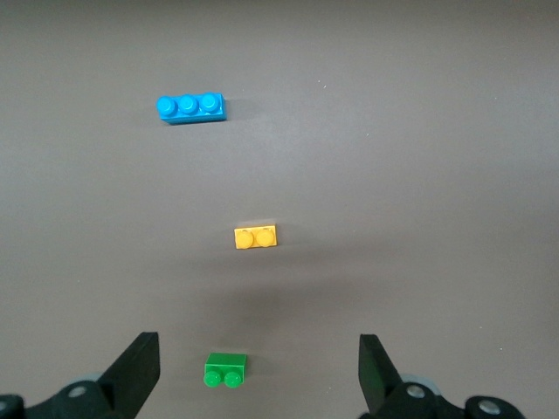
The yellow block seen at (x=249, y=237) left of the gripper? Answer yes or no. Yes
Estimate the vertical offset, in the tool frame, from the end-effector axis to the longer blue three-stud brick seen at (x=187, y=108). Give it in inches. It's 7.3 inches up in the gripper's frame.
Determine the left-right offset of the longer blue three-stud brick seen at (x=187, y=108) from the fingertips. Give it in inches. 5.0 inches left, roughly.
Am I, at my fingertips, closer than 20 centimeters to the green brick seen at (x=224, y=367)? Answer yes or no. No
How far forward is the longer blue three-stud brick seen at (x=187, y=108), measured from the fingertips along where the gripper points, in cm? Approximately 34.1 centimeters.
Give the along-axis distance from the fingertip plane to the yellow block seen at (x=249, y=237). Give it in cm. 34.7 centimeters in the pointing direction.
